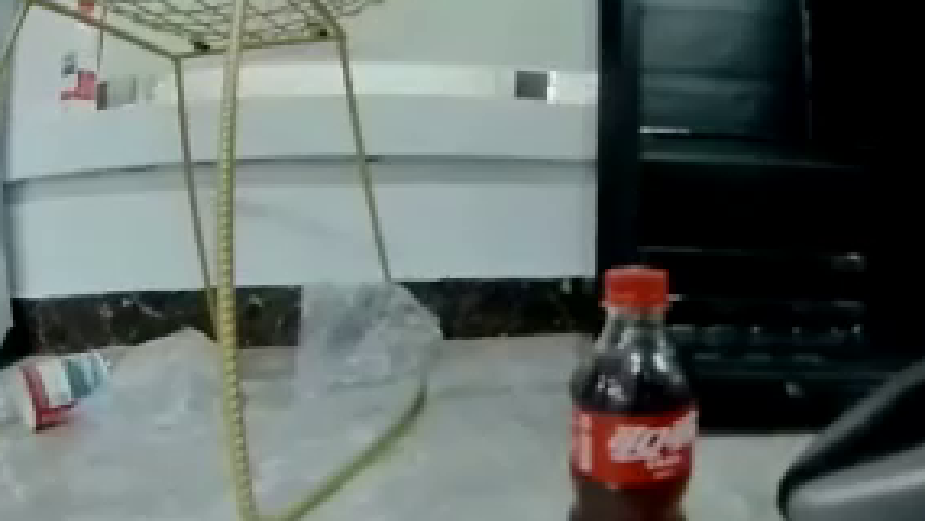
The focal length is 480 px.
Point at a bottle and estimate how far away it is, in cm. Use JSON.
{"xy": [632, 402], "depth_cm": 20.6}
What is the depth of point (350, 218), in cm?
72.2
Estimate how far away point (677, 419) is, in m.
0.20
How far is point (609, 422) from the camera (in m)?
0.21
